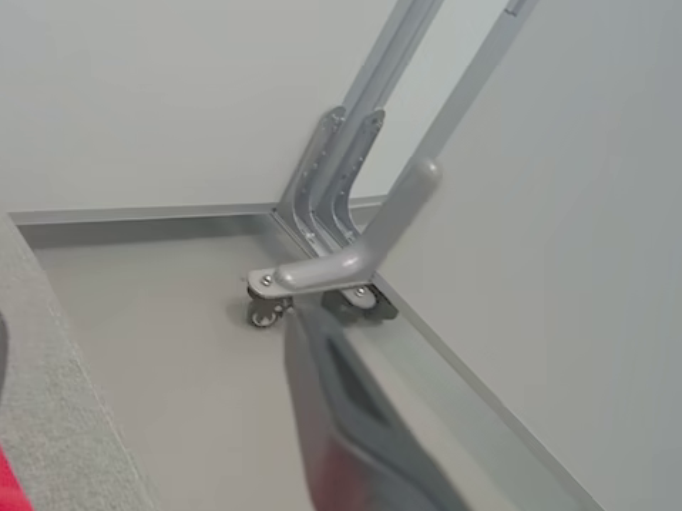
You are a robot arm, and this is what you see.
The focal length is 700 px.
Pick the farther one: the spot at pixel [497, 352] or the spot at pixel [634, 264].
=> the spot at pixel [497, 352]
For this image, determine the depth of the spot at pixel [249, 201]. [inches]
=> about 37.9 in
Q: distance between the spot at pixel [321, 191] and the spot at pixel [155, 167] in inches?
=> about 10.5 in
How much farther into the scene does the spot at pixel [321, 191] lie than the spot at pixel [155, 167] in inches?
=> about 7.5 in
